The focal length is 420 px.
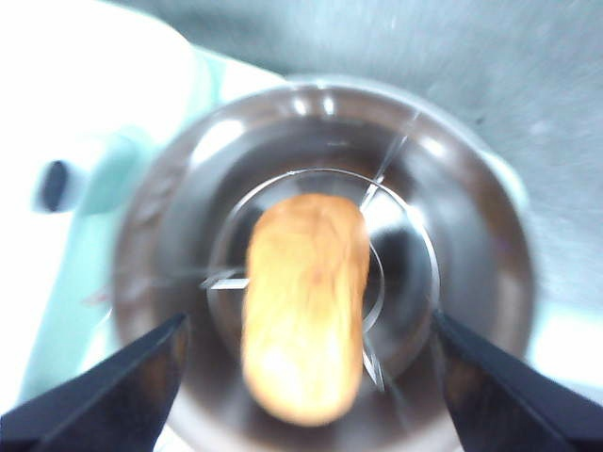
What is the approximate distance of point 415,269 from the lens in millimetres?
192

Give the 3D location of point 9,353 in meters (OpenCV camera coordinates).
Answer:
(-0.131, 0.056, 0.185)

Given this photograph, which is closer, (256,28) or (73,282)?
(73,282)

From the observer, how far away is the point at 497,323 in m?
0.162

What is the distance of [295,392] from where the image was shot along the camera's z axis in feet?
0.562

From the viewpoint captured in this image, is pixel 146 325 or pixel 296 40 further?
pixel 296 40

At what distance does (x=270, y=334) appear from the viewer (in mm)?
164

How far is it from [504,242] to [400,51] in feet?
0.634

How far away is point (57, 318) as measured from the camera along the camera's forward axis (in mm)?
197

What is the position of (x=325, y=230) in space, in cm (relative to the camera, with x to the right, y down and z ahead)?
(0.6, 0.2, 16.5)

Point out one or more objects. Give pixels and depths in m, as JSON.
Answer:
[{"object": "orange-brown potato", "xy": [304, 306], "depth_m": 0.161}]

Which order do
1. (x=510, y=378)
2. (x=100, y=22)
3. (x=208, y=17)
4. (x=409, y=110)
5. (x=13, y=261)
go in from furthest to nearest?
(x=208, y=17) → (x=100, y=22) → (x=13, y=261) → (x=409, y=110) → (x=510, y=378)

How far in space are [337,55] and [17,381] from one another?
0.883 ft

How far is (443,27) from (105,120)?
0.228 metres

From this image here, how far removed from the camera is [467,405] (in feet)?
0.323

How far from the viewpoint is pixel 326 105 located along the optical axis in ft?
0.510

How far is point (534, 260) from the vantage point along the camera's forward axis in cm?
15.1
